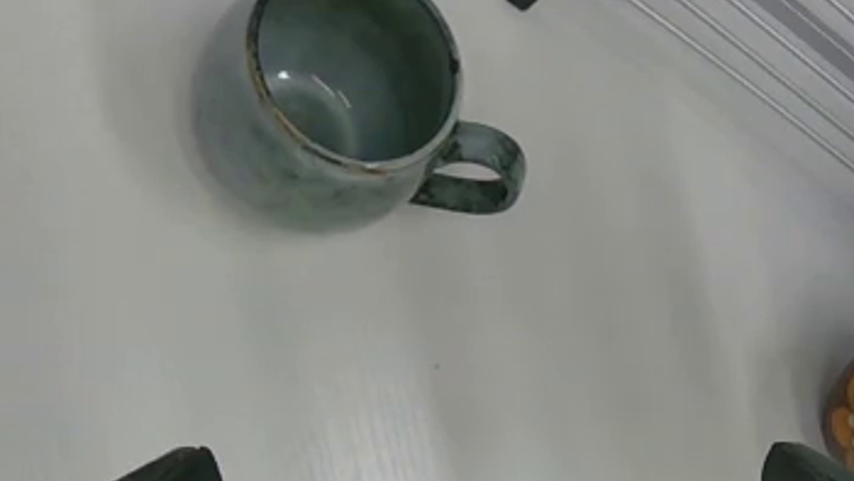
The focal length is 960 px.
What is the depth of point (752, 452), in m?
0.50
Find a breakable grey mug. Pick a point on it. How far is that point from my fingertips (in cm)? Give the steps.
Where the fingertips would meet: pixel (487, 469), depth ~ 14.9 cm
Breakable grey mug: pixel (330, 74), depth ~ 38.3 cm
Forward = object depth - fingertip depth = 38.3 - 14.9 = 23.4 cm
Right of the fingertips ~ -6.1 cm
Down from the fingertips ~ -12.8 cm
Total distance = sqrt(forward**2 + right**2 + down**2) = sqrt(23.4**2 + (-6.1)**2 + (-12.8)**2) = 27.4 cm
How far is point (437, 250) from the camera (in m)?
0.43
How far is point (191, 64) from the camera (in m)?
0.39
